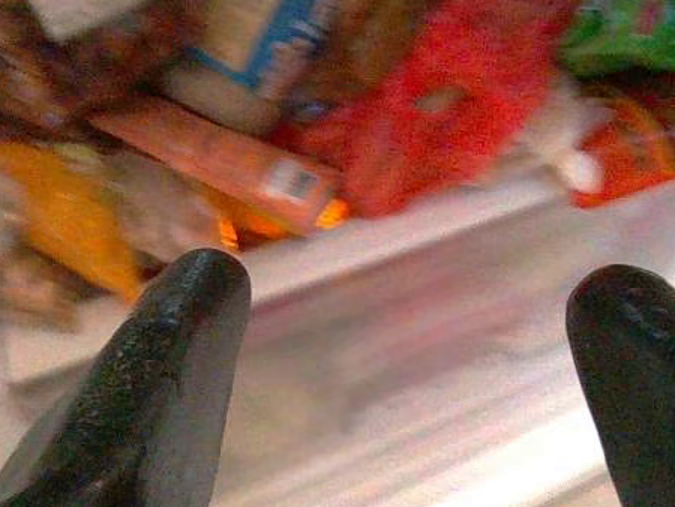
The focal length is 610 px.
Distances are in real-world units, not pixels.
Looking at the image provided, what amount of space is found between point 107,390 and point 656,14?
0.348 m

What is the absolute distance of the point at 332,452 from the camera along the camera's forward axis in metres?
0.536

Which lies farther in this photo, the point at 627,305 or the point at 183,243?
the point at 183,243

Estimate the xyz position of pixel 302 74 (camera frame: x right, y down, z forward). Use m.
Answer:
(-0.017, -0.088, 0.301)

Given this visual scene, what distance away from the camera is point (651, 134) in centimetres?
35.0

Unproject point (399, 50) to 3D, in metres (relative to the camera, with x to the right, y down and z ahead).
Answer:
(0.031, -0.099, 0.299)

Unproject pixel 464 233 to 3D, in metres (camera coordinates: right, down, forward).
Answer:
(0.082, -0.013, 0.392)

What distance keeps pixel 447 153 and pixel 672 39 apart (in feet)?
0.477

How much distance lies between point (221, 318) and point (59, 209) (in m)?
0.211

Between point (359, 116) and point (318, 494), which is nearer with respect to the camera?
point (359, 116)

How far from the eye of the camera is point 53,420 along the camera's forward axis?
0.063 meters

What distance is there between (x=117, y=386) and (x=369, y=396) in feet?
1.559

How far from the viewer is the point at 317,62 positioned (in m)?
0.301

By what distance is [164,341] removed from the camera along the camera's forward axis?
0.235ft

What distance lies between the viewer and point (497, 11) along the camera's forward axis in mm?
292

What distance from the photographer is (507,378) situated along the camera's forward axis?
575mm

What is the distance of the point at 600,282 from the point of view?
0.303 ft

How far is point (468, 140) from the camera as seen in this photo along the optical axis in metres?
0.306

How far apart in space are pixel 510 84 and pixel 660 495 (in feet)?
0.823

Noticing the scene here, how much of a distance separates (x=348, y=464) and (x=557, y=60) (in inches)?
14.93

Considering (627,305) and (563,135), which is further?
(563,135)

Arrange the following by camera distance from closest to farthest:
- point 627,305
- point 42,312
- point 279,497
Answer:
point 627,305
point 42,312
point 279,497

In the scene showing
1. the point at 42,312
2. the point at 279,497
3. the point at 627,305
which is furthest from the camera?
the point at 279,497
